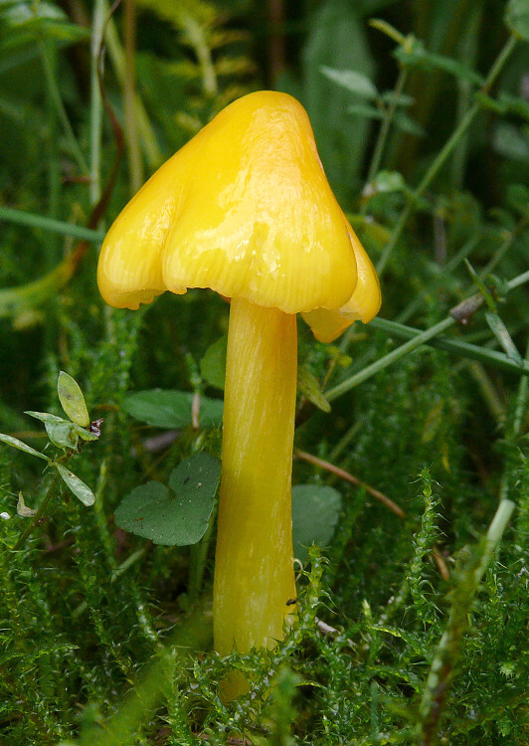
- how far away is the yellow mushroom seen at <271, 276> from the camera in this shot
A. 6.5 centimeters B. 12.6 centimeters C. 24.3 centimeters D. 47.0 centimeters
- B
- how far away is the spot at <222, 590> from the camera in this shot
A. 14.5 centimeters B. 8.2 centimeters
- A
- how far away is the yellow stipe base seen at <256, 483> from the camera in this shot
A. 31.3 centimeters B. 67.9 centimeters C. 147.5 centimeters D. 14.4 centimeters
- D
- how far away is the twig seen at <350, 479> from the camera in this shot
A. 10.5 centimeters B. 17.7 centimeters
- B
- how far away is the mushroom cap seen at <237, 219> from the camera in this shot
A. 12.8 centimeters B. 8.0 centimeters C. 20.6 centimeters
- A
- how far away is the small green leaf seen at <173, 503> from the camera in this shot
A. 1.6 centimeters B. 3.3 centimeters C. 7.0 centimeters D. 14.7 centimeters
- D
